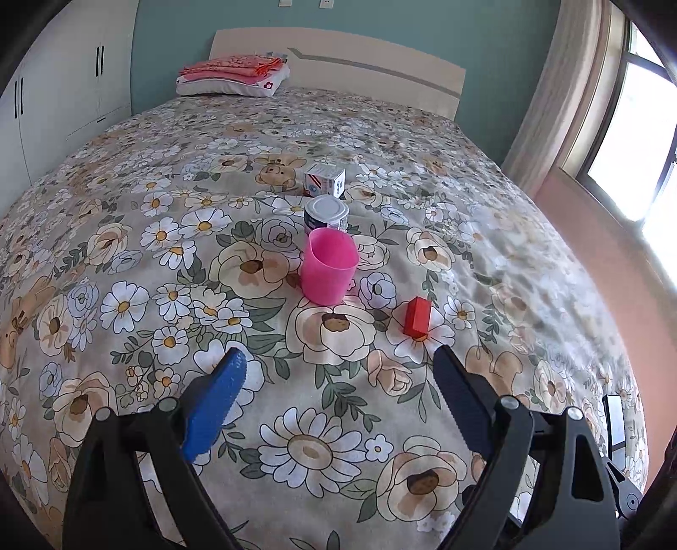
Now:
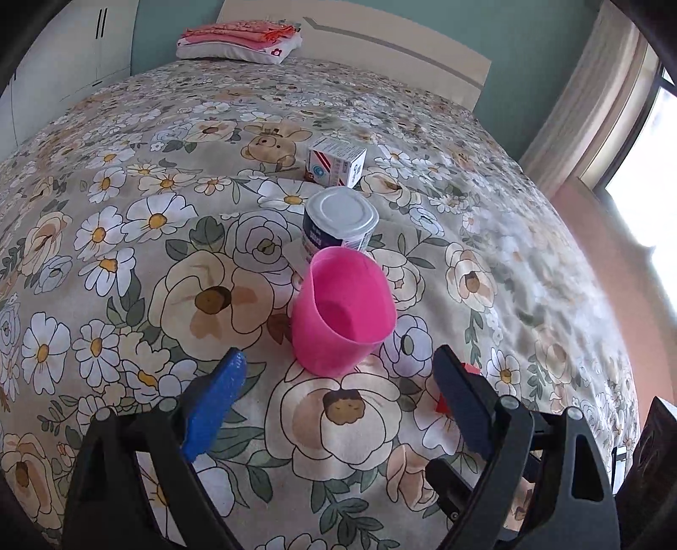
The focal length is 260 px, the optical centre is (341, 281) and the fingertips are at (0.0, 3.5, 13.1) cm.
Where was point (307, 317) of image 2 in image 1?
[309, 262]
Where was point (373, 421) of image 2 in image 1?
[355, 332]
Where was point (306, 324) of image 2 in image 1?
[309, 269]
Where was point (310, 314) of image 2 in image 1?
[310, 259]
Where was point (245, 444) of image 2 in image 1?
[273, 344]
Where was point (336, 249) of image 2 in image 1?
[324, 229]
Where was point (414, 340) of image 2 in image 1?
[382, 286]
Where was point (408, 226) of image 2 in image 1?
[377, 219]
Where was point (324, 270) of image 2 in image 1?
[317, 240]
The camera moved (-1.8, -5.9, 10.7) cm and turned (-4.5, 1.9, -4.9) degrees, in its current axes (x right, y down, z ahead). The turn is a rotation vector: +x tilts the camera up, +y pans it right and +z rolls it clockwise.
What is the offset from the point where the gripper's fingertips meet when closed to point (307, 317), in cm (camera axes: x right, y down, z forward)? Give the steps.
Same point in image 1: (309, 262)
Lens distortion: small
Without the rotation = (309, 262) rotated by (4.5, -1.9, 4.9) degrees = (303, 238)
Disparity in y = 238 - 317 = -79 px
Pixels from centre = 238 - 281 = -43 px
Depth = (focal length · move down - pixels from centre · move ahead) / disparity = (260 · (-5.9) - (-43) · 10.7) / (-79) = (-1534 - (-460.1)) / (-79) = -1073.9 / (-79) = 13.6 cm
Right of the camera = (x - centre x) · depth / focal length = (307 - 341) · 13.6 / 260 = -1.8 cm
Down from the camera = (y - centre y) · depth / focal length = (317 - 281) · 13.6 / 260 = 1.9 cm
Offset = (right, down, depth) - fingertips = (-1.8, 1.9, 13.6) - (0.0, 3.5, 13.1) = (-1.8, -1.6, 0.5) cm
Between the fingers? maybe
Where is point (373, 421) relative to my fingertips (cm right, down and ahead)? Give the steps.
Same point in image 1: (355, 332)
Lens distortion: too large to triangulate
Estimated depth ≈ 14.9 cm
Right of the camera ≈ 2.1 cm
Down from the camera ≈ 9.0 cm
Offset = (right, down, depth) - fingertips = (2.1, 9.0, 14.9) - (0.0, 3.5, 13.1) = (2.1, 5.5, 1.8) cm
Between the fingers? no
